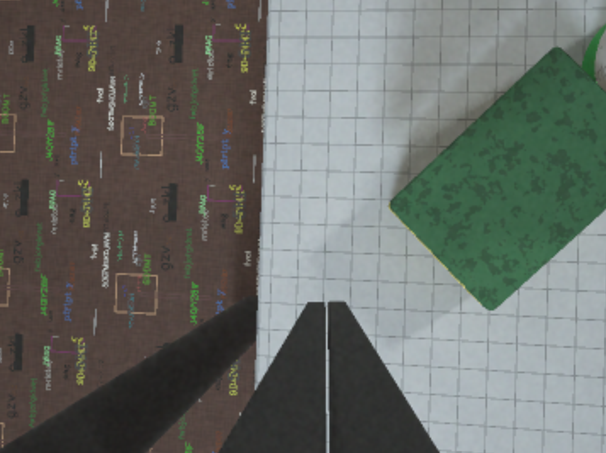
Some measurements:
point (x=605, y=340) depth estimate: 8.3 in.
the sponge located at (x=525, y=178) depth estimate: 7.0 in.
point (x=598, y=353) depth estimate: 8.3 in.
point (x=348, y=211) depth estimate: 8.9 in.
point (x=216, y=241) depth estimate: 44.0 in.
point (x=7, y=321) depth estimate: 47.5 in.
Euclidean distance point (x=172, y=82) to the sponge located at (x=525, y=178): 42.1 in.
